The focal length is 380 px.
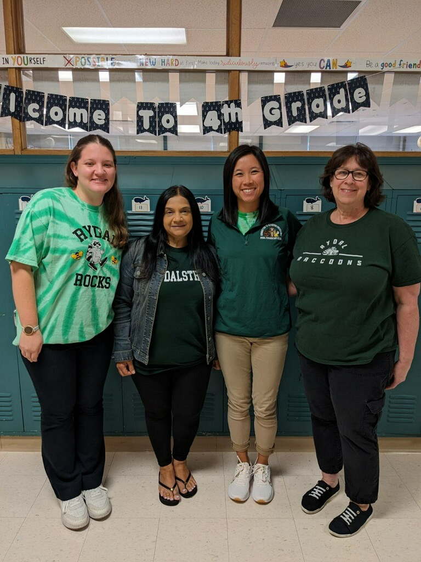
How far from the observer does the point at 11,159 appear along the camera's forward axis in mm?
2084

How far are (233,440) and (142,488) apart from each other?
55 centimetres

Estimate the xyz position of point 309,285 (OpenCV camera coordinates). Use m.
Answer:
(0.42, 0.02, 1.62)

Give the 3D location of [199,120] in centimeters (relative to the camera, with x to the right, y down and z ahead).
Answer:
(-7, -99, 237)

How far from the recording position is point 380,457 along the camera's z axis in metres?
2.31

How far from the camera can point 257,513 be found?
1.85 m

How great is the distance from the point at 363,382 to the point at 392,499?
0.85 m

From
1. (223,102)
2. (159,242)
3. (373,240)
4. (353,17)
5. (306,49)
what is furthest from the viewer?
(306,49)

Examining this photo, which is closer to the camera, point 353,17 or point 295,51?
point 353,17

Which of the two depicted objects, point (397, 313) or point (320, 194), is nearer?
point (397, 313)

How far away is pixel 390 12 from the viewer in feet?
12.3

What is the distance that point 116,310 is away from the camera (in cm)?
181

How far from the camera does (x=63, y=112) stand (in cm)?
217

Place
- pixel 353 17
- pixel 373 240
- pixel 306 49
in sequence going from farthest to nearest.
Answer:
pixel 306 49
pixel 353 17
pixel 373 240

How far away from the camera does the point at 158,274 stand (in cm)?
174

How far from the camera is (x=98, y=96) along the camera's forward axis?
2299 millimetres

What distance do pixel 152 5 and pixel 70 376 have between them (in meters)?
3.04

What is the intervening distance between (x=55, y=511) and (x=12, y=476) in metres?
0.42

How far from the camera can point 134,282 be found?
1.79 meters

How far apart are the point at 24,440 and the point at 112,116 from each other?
2036 mm

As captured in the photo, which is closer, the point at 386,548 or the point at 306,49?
the point at 386,548

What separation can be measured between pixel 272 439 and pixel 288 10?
3.79 m

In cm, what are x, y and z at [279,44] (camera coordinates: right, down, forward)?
(81, -275, 445)
